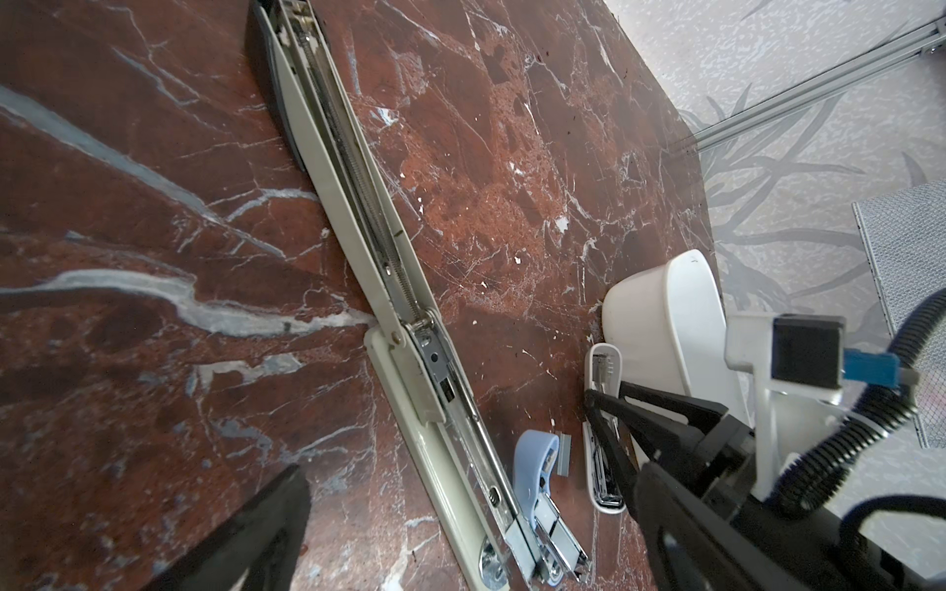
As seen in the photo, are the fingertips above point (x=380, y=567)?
yes
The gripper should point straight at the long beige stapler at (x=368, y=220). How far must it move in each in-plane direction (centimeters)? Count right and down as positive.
[-4.3, -4.9]
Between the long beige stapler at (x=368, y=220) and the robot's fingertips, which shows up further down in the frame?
the robot's fingertips
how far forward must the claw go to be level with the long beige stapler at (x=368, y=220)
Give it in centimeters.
8.2
